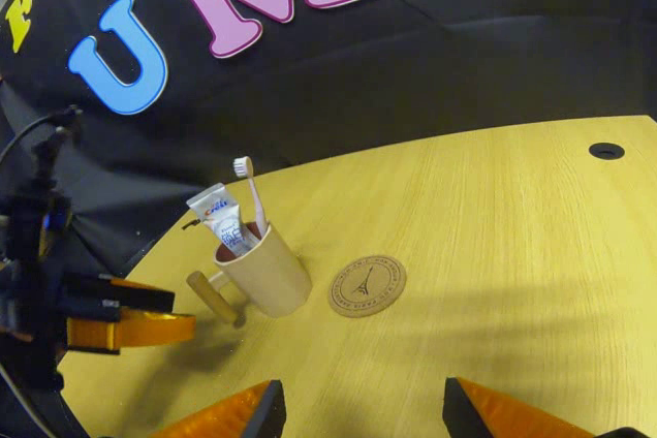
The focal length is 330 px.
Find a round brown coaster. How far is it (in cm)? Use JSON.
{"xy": [370, 281], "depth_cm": 35.9}
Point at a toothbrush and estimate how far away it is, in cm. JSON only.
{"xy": [259, 217], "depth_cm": 35.3}
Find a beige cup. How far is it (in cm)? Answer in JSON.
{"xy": [269, 274], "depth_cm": 34.2}
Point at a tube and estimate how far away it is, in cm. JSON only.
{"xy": [214, 204], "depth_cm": 34.6}
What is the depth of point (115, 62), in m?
0.496
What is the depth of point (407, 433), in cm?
20.5
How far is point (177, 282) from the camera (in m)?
0.554
